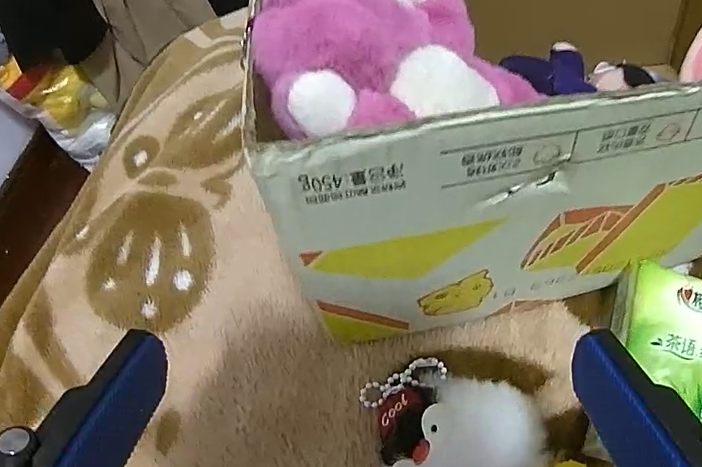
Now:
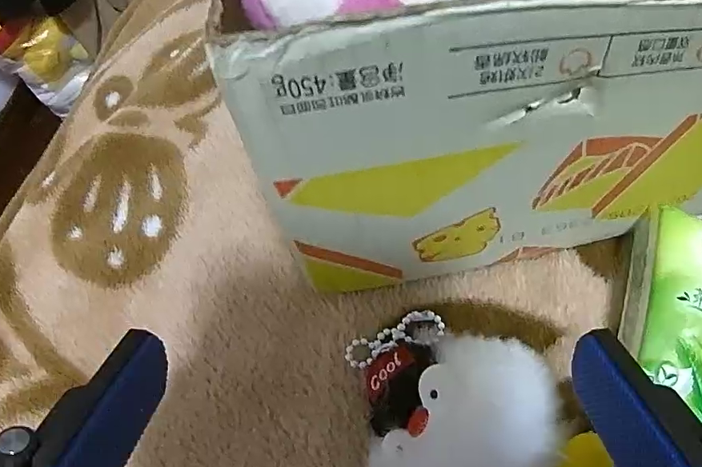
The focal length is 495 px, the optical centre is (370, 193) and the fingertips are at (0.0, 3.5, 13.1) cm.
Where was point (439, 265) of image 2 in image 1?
[441, 318]
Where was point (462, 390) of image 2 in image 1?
[458, 425]
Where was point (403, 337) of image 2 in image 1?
[409, 380]
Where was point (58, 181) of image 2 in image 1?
[91, 235]
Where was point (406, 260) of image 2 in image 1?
[412, 314]
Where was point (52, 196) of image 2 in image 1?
[86, 249]
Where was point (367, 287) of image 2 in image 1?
[378, 337]
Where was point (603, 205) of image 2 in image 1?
[586, 263]
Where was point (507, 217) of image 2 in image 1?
[498, 277]
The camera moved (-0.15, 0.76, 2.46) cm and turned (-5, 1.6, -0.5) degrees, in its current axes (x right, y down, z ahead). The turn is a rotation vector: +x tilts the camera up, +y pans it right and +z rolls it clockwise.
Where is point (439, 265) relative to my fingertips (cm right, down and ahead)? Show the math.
Match in image 1: (441, 318)
Lens distortion: too large to triangulate
Depth by eye ≈ 16.5 cm
Right of the camera = (x − centre x) × depth / focal length = (439 − 370) × 16.5 / 495 = 2.3 cm
Down from the camera = (y − centre y) × depth / focal length = (265 − 193) × 16.5 / 495 = 2.4 cm
From the fingertips = (right, down, depth) − fingertips = (2.3, 2.4, 16.5) − (0.0, 3.5, 13.1) = (2.3, -1.1, 3.4) cm
If I closed now, would that point be between the fingertips? no
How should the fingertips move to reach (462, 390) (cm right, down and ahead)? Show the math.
Match in image 1: (458, 425)
Lens distortion: too large to triangulate
Depth by eye ≈ 11.9 cm
Right of the camera ≈ 2.4 cm
Down from the camera ≈ 5.1 cm
From the fingertips = (right, down, depth) − fingertips = (2.4, 5.1, 11.9) − (0.0, 3.5, 13.1) = (2.4, 1.6, -1.2) cm
If I closed now, would that point be between the fingertips? maybe
